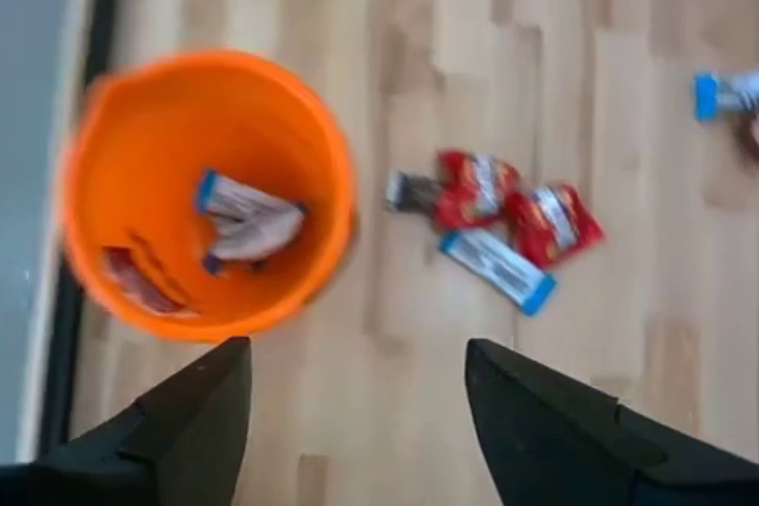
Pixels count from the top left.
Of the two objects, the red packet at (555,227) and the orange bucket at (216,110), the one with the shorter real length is the red packet.
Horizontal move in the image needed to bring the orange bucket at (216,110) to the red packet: right.
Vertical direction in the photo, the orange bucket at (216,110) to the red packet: down.
